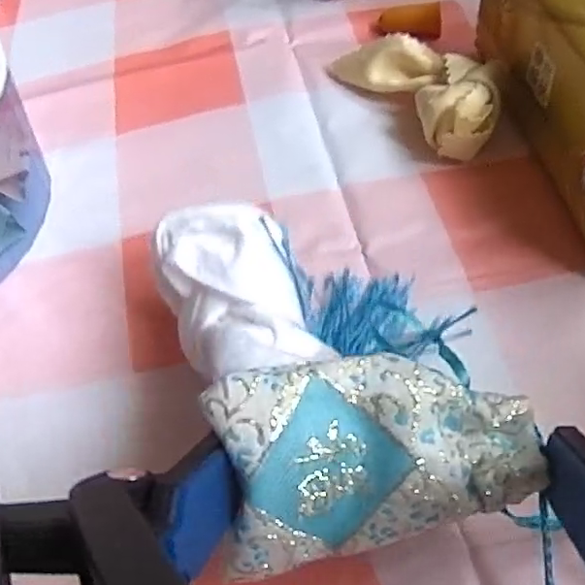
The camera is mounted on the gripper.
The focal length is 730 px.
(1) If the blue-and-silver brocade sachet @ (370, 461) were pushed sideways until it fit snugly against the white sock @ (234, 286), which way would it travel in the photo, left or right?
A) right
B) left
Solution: B) left
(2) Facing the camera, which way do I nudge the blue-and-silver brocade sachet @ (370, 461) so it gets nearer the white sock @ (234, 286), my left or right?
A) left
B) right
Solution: B) right
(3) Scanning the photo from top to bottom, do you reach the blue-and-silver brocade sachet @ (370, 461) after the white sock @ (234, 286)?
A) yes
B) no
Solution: A) yes
